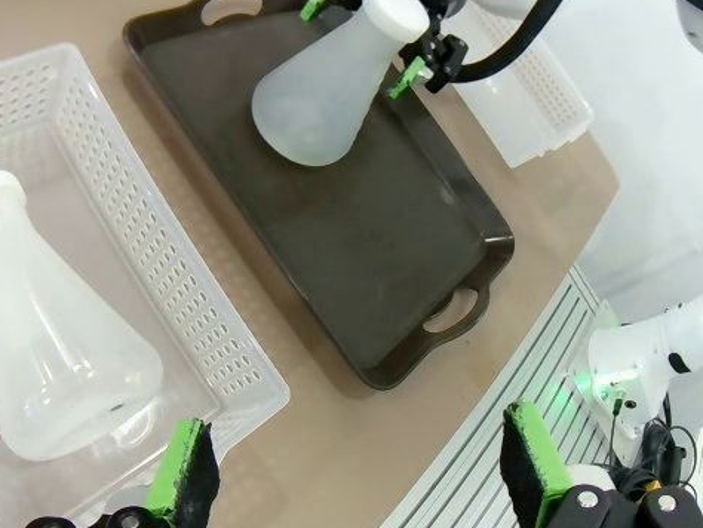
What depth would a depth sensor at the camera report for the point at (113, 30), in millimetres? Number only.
425

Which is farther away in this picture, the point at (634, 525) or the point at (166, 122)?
point at (166, 122)

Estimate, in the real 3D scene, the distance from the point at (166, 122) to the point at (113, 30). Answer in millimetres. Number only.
111

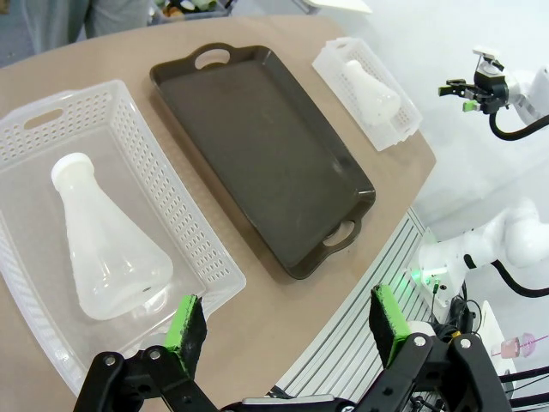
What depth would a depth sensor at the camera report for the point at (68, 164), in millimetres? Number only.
276

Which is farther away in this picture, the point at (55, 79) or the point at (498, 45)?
point at (498, 45)

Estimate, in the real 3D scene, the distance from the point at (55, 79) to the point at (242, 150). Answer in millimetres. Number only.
314

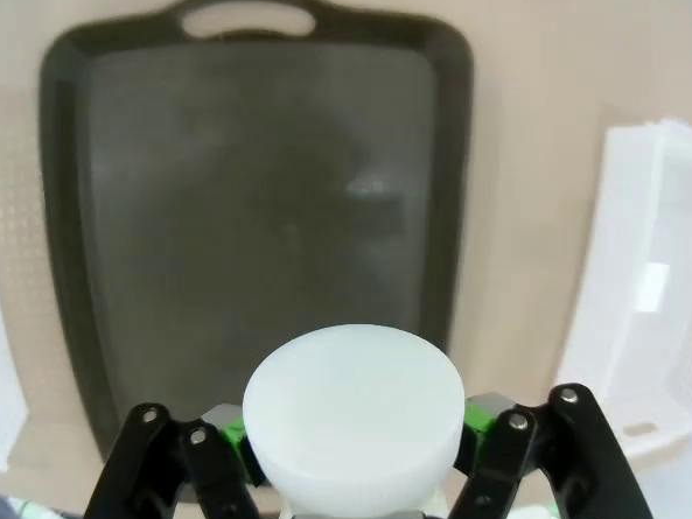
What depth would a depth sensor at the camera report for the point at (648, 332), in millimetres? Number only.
363

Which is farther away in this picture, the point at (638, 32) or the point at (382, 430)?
point at (638, 32)

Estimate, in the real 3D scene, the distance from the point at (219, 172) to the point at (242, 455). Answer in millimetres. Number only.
208

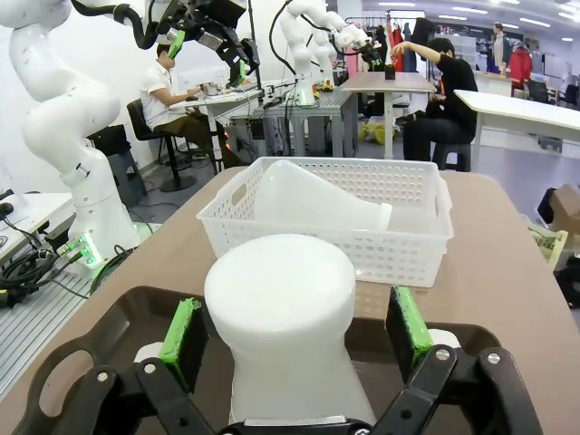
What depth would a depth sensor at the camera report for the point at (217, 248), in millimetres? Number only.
403

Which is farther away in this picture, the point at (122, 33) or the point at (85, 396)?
point at (122, 33)

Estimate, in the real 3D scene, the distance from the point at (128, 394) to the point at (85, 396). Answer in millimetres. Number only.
14

